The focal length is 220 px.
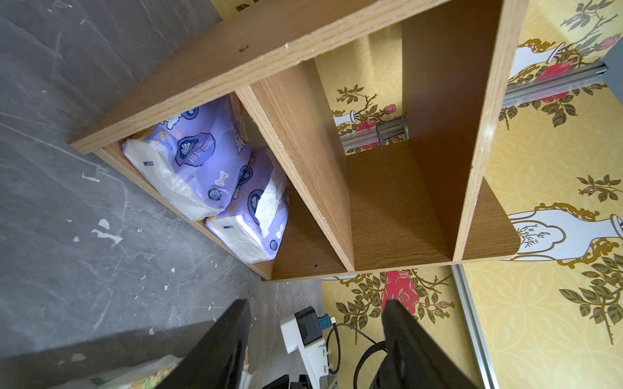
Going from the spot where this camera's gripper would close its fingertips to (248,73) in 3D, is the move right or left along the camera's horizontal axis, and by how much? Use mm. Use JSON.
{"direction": "left", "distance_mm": 40}

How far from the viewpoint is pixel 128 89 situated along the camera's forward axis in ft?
0.78

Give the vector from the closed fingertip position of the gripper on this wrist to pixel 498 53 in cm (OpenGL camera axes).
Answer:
(10.2, 12.0, -2.5)

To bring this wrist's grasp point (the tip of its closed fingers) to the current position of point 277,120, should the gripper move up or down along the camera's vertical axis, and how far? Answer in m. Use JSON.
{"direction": "up", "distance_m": 0.101}

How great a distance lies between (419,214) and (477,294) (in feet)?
1.41

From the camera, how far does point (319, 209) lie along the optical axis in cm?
23.6

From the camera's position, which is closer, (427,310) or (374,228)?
(374,228)

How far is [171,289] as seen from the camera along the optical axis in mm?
241

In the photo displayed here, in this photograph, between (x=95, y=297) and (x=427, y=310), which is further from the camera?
(x=427, y=310)

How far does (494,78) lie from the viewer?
0.424 feet

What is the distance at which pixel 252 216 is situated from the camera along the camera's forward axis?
26.3cm

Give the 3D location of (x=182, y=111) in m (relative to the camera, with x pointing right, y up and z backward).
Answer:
(-0.092, 0.051, -0.154)

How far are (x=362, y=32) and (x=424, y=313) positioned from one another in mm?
724

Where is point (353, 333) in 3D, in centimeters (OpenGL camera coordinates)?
(12.5, -42.0, -67.3)

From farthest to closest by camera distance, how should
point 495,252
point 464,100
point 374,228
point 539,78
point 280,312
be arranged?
point 539,78 > point 280,312 > point 374,228 > point 495,252 > point 464,100

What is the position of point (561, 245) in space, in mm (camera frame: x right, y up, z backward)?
(661, -141, -577)

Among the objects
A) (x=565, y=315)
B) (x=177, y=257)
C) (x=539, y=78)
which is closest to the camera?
(x=177, y=257)

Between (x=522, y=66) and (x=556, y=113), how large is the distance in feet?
0.61

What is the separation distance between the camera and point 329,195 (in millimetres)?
287

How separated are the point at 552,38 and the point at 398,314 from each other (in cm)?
91.9

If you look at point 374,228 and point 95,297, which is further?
point 374,228

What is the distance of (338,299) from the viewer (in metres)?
0.72

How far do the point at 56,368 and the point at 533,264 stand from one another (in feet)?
2.91

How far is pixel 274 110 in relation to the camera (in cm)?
16.9

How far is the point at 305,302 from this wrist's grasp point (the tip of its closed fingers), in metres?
0.51

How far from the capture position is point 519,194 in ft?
2.13

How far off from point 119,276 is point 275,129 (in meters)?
0.19
